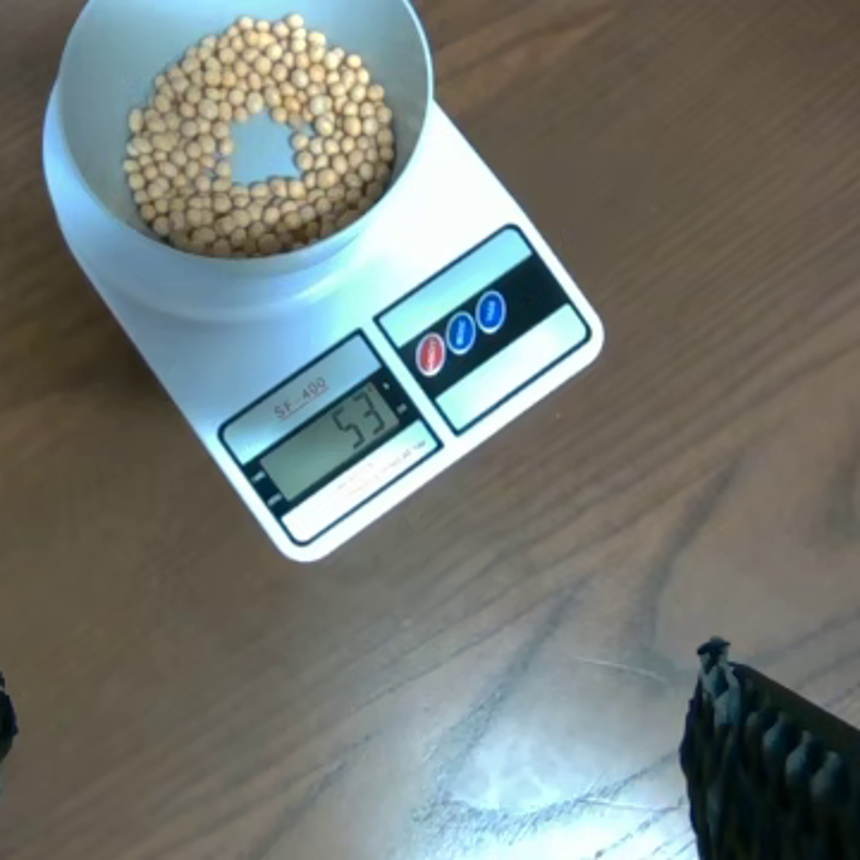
Question: From the fingertips, how far forward (along the gripper axis) is the small round tan beans at (x=199, y=168)?
[A] 6.9 cm
[B] 3.9 cm
[C] 22.2 cm
[D] 12.4 cm
Answer: C

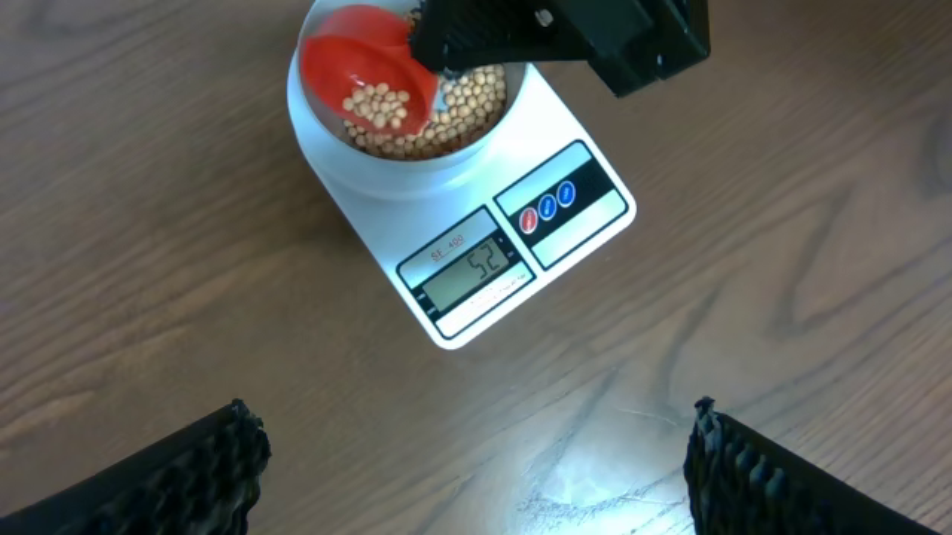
Question: From the fingertips, how far forward (along the gripper axis) is the white scale at (x=597, y=237)?
[A] 20.8 cm
[B] 11.3 cm
Answer: A

